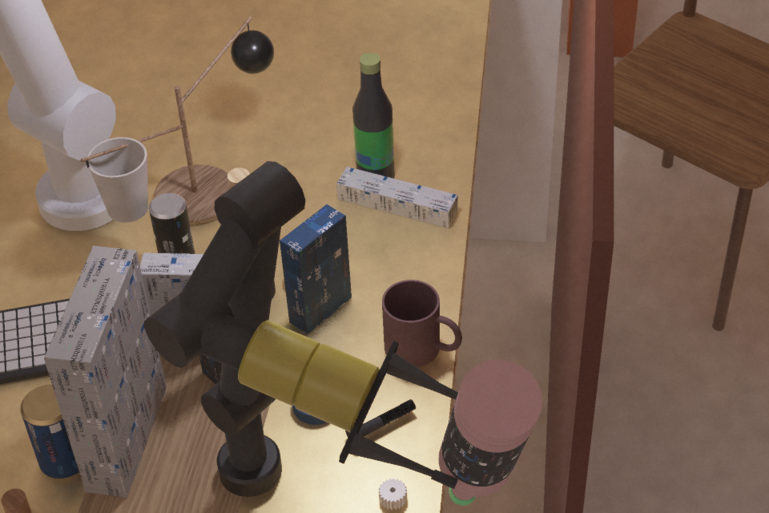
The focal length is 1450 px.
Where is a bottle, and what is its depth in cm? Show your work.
Location: (489, 428)
Endpoints: (451, 416), (521, 451)
Span in pixels = √((521 − 451)² + (451 − 416)²) = 78 px
Real span ≈ 7.4 cm
Distance from the camera = focal length × real span ÷ span in pixels = 1450 × 7.4 ÷ 78 = 137.6 cm
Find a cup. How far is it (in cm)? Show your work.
Location: (122, 178)
Endpoints: (116, 138), (119, 221)
Span in pixels = √((119 − 116)² + (221 − 138)²) = 83 px
Real span ≈ 11.9 cm
Distance from the camera = focal length × real span ÷ span in pixels = 1450 × 11.9 ÷ 83 = 207.9 cm
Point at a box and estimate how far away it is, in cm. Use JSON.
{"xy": [316, 268], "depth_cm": 199.0}
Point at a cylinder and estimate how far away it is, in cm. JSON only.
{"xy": [15, 502], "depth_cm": 182.9}
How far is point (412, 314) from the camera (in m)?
2.040
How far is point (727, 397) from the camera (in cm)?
309.7
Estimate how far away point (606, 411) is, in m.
3.081
